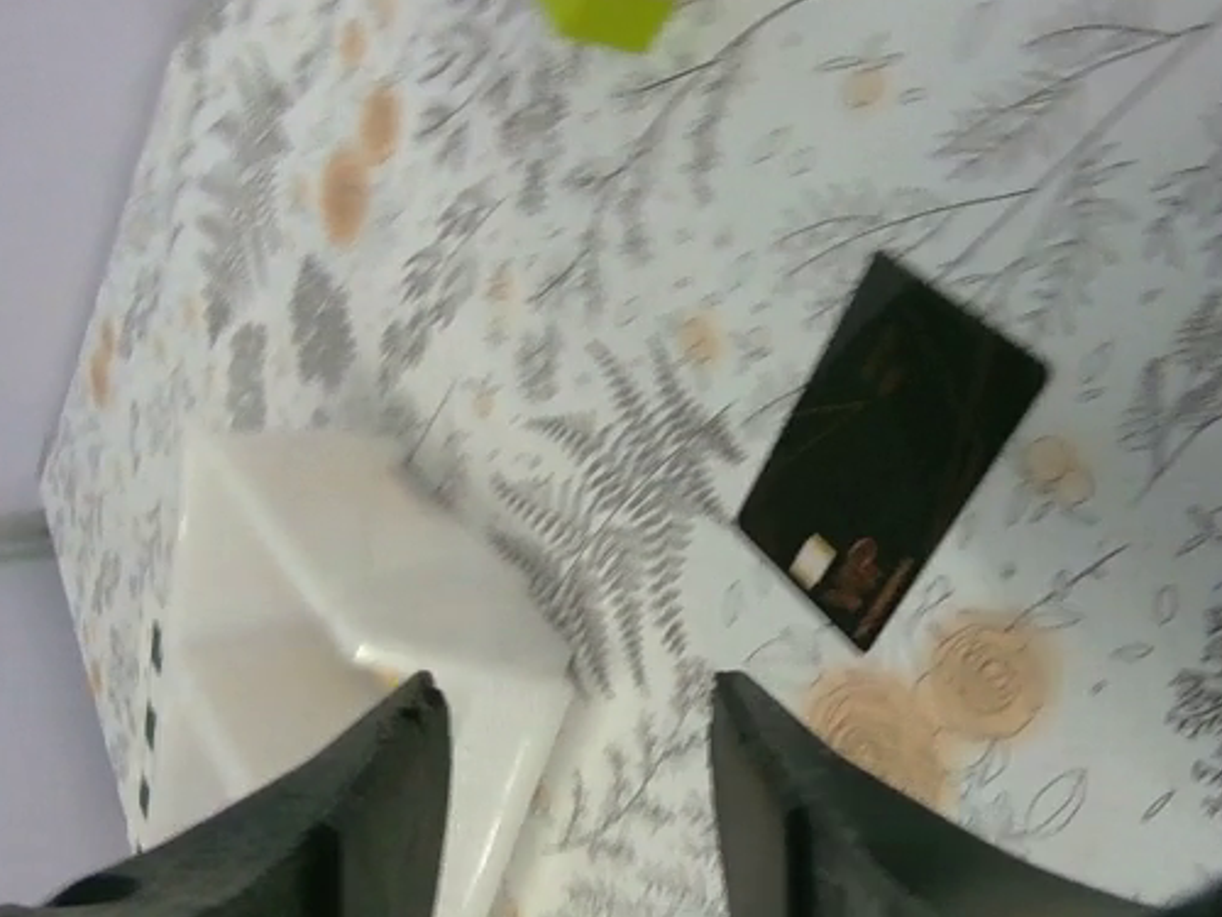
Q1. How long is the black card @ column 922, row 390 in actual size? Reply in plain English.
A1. The longest side of the black card @ column 922, row 390 is approximately 8.1cm.

